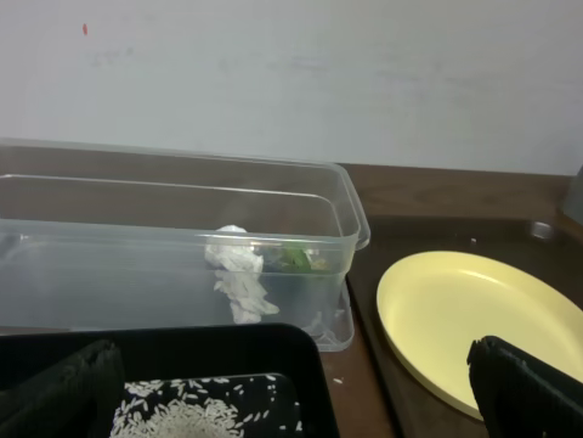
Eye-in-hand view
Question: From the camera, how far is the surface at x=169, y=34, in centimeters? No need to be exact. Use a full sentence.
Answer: The camera is separated from the surface at x=169, y=34 by 51 cm.

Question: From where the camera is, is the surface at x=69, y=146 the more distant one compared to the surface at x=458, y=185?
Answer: No

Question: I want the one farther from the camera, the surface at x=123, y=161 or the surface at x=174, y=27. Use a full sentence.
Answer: Of the surface at x=123, y=161 and the surface at x=174, y=27, the one farther from the camera is the surface at x=174, y=27.

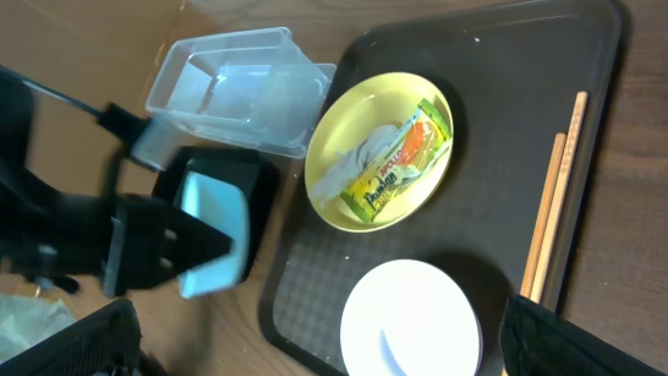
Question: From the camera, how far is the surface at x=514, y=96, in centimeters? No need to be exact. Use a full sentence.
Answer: The camera is separated from the surface at x=514, y=96 by 37 cm.

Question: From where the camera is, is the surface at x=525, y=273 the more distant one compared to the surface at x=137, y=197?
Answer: Yes

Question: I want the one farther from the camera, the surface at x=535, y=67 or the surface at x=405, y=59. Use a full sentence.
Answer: Of the surface at x=535, y=67 and the surface at x=405, y=59, the one farther from the camera is the surface at x=405, y=59.

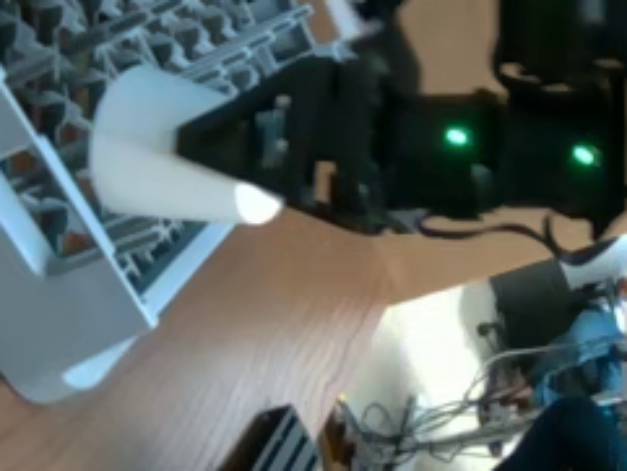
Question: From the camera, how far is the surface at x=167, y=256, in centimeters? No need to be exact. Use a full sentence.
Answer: The camera is separated from the surface at x=167, y=256 by 62 cm.

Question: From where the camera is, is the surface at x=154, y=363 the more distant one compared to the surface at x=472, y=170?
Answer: Yes

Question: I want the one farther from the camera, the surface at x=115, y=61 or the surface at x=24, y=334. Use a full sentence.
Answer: Of the surface at x=115, y=61 and the surface at x=24, y=334, the one farther from the camera is the surface at x=115, y=61.

